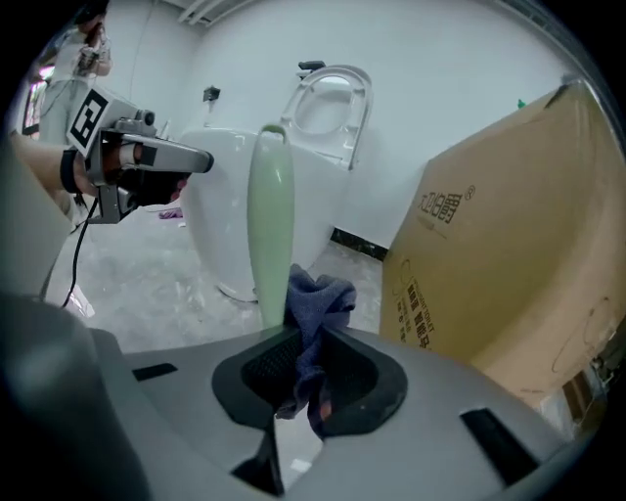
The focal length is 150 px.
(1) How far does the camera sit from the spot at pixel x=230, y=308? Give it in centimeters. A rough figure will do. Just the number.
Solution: 38
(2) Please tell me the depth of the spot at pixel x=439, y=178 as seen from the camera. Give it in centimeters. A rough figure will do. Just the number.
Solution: 37
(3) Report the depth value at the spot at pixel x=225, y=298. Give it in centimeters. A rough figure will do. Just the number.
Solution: 40
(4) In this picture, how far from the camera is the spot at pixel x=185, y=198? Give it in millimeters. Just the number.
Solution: 219
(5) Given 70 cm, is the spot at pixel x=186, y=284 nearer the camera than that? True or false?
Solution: true
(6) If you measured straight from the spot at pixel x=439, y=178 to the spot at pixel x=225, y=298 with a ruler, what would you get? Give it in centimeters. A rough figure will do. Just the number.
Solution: 78
